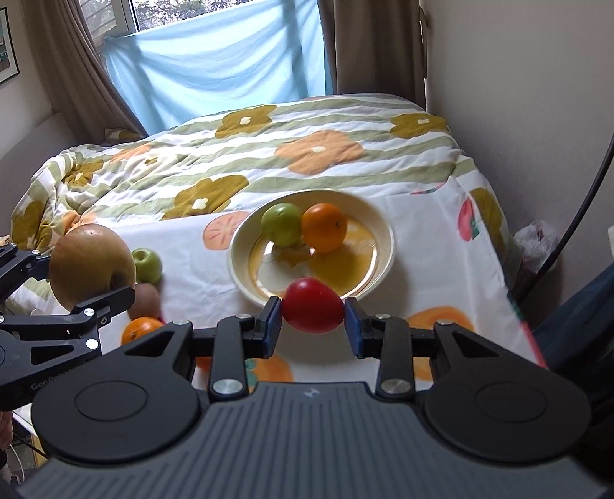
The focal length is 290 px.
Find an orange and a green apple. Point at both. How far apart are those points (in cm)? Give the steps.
Orange: pixel (322, 222), depth ≈ 32.8 cm
Green apple: pixel (280, 222), depth ≈ 34.6 cm
Offset in the image plane ≈ 5.1 cm
Depth offset = 34.6 - 32.8 = 1.8 cm
Straight-line distance = √(offset in the image plane² + depth offset²) = √(5.1² + 1.8²) = 5.4 cm
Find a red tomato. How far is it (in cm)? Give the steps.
Position in the image: (312, 307)
Opposite edges: (286, 290), (338, 325)
Apparent size = √((338 - 286)² + (325 - 290)²) = 63 px
Physical size ≈ 3.1 cm
Depth = focal length × physical size / apparent size = 290 × 3.1 / 63 = 14.3 cm
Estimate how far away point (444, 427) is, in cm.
4.1
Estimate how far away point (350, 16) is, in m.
1.056
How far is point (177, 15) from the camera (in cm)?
111.4
